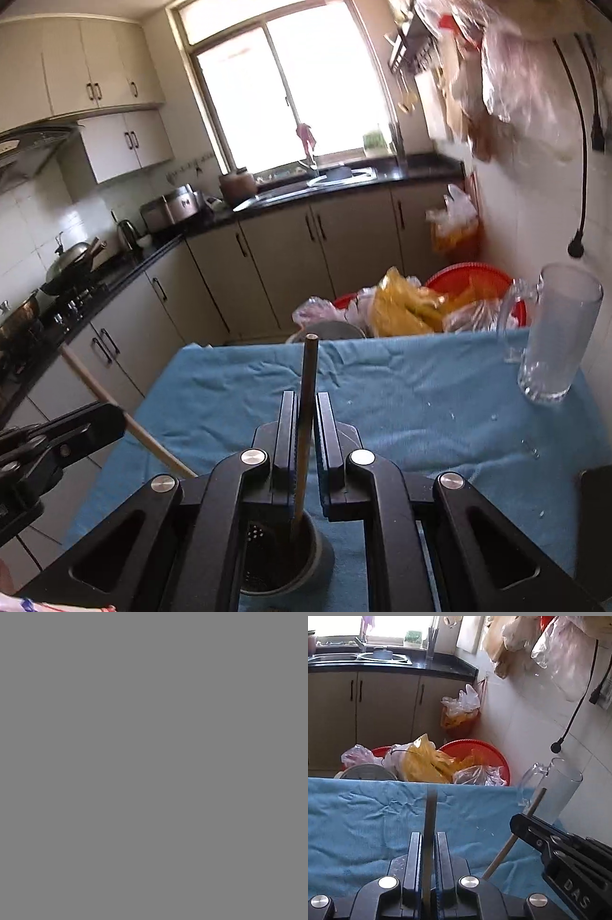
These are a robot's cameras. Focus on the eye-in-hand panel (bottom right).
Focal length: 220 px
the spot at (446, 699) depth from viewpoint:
1192 mm
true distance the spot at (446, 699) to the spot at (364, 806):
930 mm
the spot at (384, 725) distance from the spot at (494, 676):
735 mm
